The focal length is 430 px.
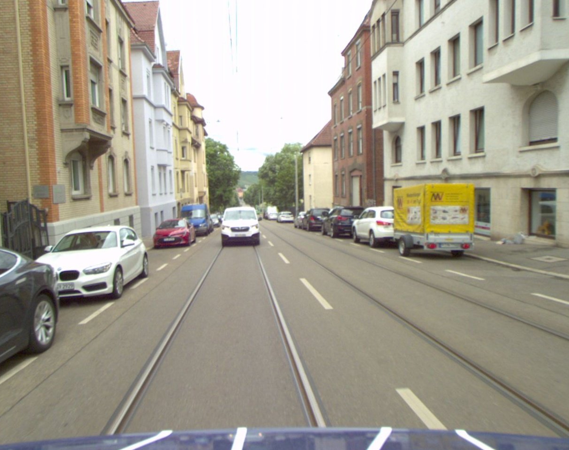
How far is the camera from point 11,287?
14.8ft

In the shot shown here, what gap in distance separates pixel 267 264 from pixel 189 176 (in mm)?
37540

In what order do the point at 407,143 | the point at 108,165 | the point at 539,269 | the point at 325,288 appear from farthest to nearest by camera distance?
1. the point at 407,143
2. the point at 108,165
3. the point at 539,269
4. the point at 325,288

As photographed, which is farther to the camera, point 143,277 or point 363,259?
point 363,259

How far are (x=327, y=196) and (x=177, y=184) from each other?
67.7ft

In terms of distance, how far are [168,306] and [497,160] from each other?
1290 centimetres

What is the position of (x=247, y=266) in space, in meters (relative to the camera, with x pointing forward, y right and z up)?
(13.08, -1.23, -1.26)

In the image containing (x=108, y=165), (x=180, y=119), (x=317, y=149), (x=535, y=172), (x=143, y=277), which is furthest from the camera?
(x=317, y=149)

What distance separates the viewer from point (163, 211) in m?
31.8

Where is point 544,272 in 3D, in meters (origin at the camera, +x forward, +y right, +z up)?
(10.70, 5.98, -1.11)

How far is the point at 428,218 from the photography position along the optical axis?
12.4 metres

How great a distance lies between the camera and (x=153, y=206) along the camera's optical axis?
28216mm

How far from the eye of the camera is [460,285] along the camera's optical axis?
922cm

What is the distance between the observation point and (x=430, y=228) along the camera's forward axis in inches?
487

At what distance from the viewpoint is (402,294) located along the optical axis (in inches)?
329

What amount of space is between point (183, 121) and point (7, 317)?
40406 mm

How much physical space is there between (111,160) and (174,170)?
1804 centimetres

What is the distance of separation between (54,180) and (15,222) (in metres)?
2.81

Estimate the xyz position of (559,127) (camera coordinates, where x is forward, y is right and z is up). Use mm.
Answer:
(12966, 7704, 2779)

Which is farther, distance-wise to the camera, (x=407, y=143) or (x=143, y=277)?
(x=407, y=143)

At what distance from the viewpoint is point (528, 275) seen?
35.2ft

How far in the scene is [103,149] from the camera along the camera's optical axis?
16.3 m

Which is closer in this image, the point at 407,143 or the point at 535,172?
the point at 535,172
